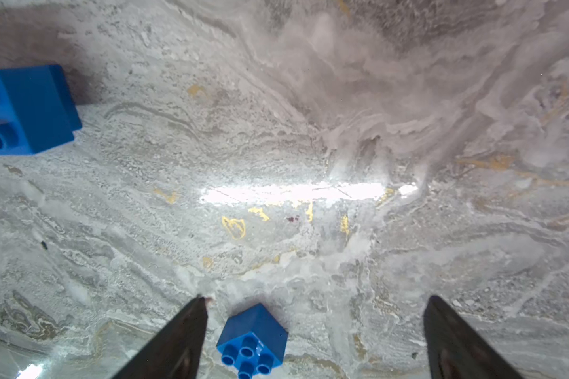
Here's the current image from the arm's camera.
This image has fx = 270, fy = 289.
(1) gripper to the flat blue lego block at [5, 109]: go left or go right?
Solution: Going by the photo, left.
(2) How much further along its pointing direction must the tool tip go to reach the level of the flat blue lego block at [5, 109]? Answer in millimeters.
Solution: Roughly 36 millimeters ahead of the tips.
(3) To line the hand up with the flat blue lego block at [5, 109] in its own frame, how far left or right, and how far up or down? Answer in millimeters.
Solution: Go 119 millimeters left and 59 millimeters up.
